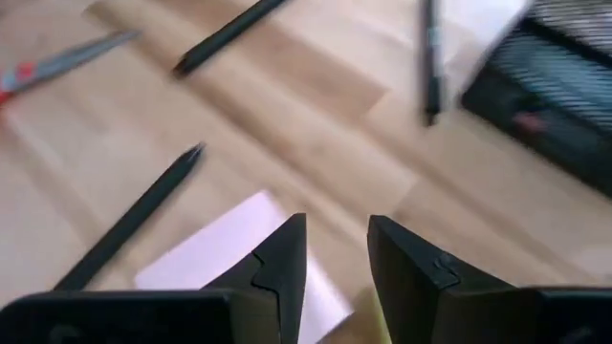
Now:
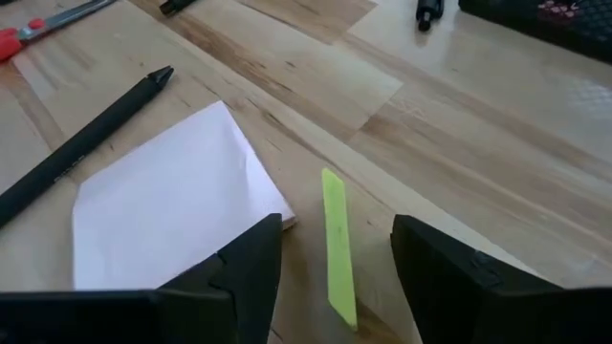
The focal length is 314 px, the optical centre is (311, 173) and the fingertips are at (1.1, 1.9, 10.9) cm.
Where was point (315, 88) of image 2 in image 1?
[343, 177]
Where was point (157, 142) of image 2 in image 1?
[205, 235]
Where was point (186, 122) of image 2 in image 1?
[232, 214]
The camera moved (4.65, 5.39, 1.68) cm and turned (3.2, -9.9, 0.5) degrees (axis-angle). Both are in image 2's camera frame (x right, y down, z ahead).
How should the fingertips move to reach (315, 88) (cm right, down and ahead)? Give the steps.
In image 1: (343, 177)
Lens distortion: small
Without the rotation = (343, 177) rotated by (-3.2, 9.9, -0.5) degrees = (400, 195)
Parallax in y = 195 − 88 = 107 px
Pixels from centre = 195 − 173 = 22 px
Depth = (focal length × move down − pixels from centre × move ahead) ÷ parallax = (314 × 5.39 − 22 × 1.68) ÷ 107 = (1692.46 − 36.96) ÷ 107 = 1655.5 ÷ 107 = 15.5 cm
Right of the camera = (x − centre x) × depth ÷ focal length = (315 − 311) × 15.5 ÷ 314 = 0.2 cm
Down from the camera = (y − centre y) × depth ÷ focal length = (88 − 173) × 15.5 ÷ 314 = -4.2 cm
Offset = (right, down, depth) − fingertips = (0.2, -4.2, 15.5) − (1.1, 1.9, 10.9) = (-0.9, -6.1, 4.6) cm
Would the fingertips close on that exact spot? no
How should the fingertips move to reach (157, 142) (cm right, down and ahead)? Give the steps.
In image 1: (205, 235)
Lens distortion: small
Without the rotation = (205, 235) rotated by (-3.2, 9.9, -0.5) degrees = (262, 251)
Parallax in y = 251 − 142 = 109 px
Pixels from centre = 251 − 173 = 78 px
Depth = (focal length × move down − pixels from centre × move ahead) ÷ parallax = (314 × 5.39 − 78 × 1.68) ÷ 109 = (1692.46 − 131.04) ÷ 109 = 1561.42 ÷ 109 = 14.3 cm
Right of the camera = (x − centre x) × depth ÷ focal length = (157 − 311) × 14.3 ÷ 314 = -7.0 cm
Down from the camera = (y − centre y) × depth ÷ focal length = (142 − 173) × 14.3 ÷ 314 = -1.4 cm
Offset = (right, down, depth) − fingertips = (-7.0, -1.4, 14.3) − (1.1, 1.9, 10.9) = (-8.1, -3.3, 3.4) cm
Would the fingertips close on that exact spot? no
